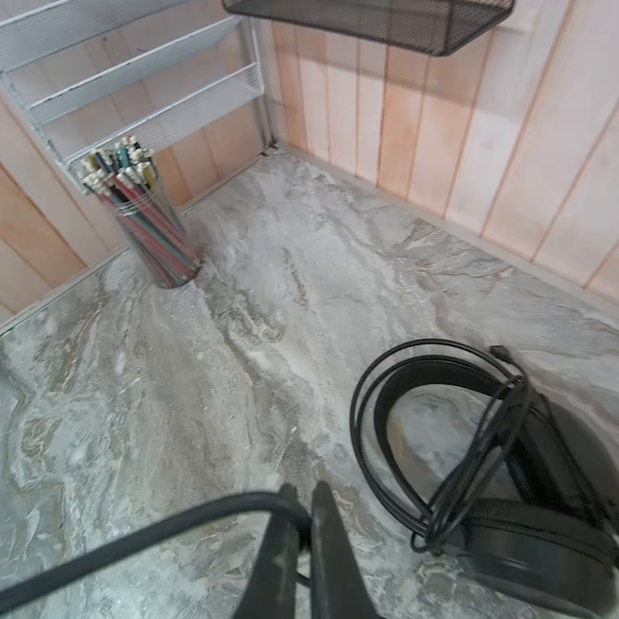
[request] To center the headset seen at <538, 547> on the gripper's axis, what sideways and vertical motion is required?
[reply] 15.5 cm right and 14.5 cm down.
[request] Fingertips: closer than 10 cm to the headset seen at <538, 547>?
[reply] No.
